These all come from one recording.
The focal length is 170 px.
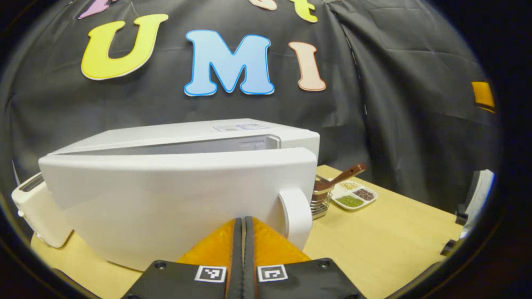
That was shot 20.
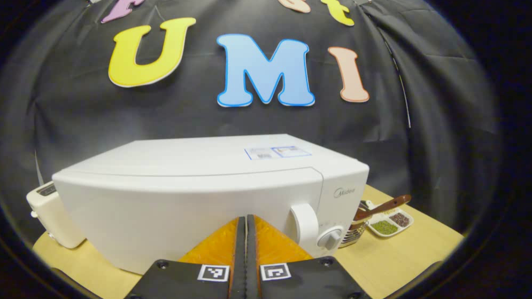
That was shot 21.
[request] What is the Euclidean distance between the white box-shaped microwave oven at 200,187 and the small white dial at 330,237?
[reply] 193 mm.
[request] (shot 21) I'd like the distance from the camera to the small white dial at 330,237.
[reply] 200 mm.
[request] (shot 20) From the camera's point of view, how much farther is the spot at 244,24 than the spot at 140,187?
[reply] 449 mm.
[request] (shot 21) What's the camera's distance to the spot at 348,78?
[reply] 643 mm.
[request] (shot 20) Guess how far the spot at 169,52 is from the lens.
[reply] 447 mm.
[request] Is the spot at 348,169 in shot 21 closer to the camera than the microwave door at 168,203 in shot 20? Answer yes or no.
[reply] No.
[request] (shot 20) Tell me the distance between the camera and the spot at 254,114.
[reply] 648 mm.
